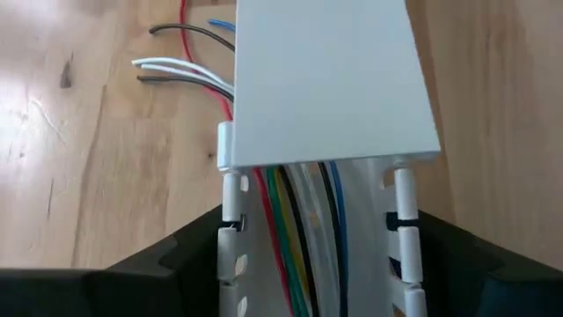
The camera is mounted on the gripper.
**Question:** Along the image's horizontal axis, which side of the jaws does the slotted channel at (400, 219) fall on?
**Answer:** Right

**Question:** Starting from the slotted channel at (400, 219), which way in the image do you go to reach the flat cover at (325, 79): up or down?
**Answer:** Up

